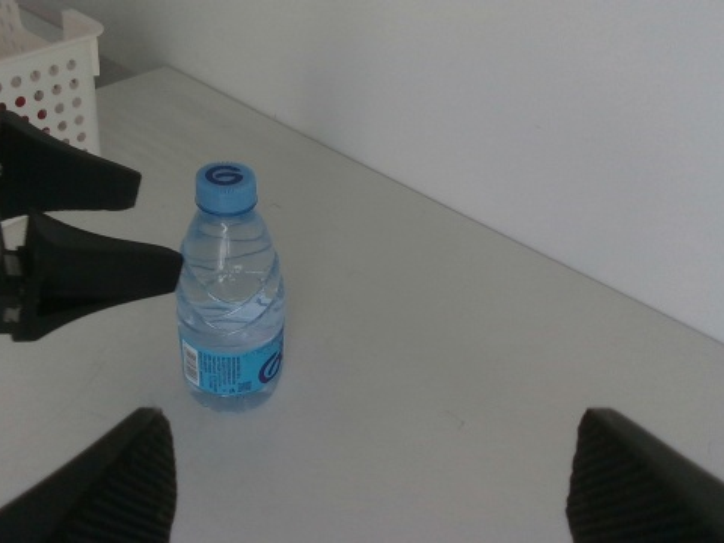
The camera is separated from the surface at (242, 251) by 35.6 cm.
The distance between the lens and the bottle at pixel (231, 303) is 36.4 cm.
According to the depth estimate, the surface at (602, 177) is 54.5 cm from the camera.
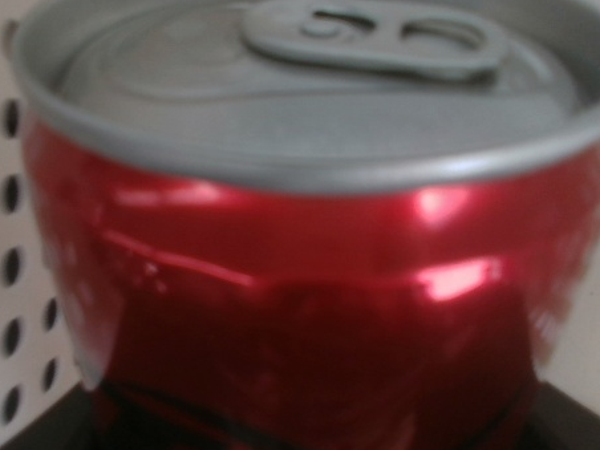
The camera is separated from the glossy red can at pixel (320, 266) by 24.6 cm.
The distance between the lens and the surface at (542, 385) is 9.5 cm.
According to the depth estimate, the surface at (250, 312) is 23.7 cm from the camera.
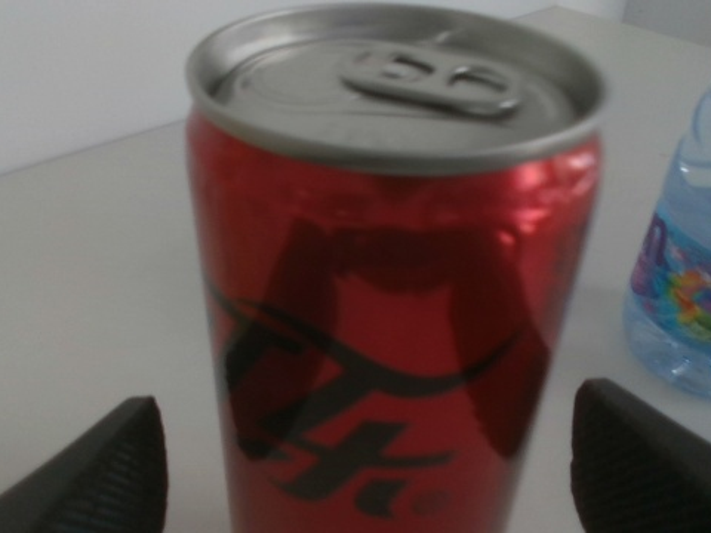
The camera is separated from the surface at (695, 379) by 23.5 cm.
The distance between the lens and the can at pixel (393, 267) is 13.8 cm.
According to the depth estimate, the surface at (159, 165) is 37.8 cm from the camera.
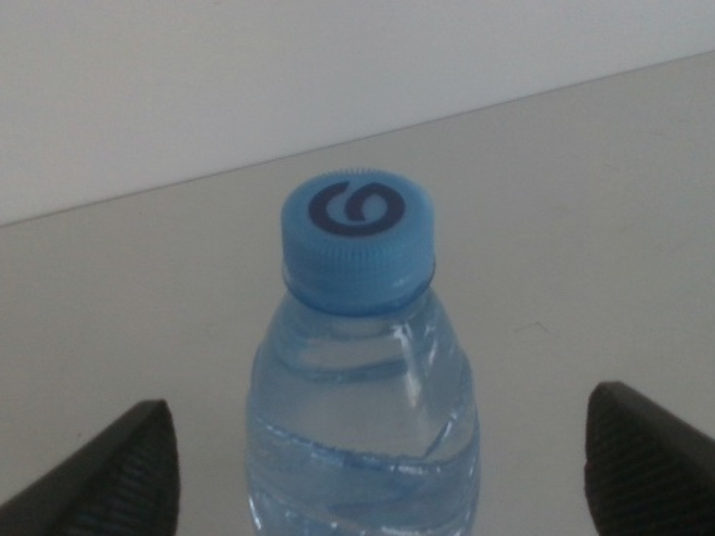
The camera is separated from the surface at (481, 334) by 33.5 cm.
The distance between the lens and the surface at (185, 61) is 40.5 cm.
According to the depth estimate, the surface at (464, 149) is 48.5 cm from the camera.
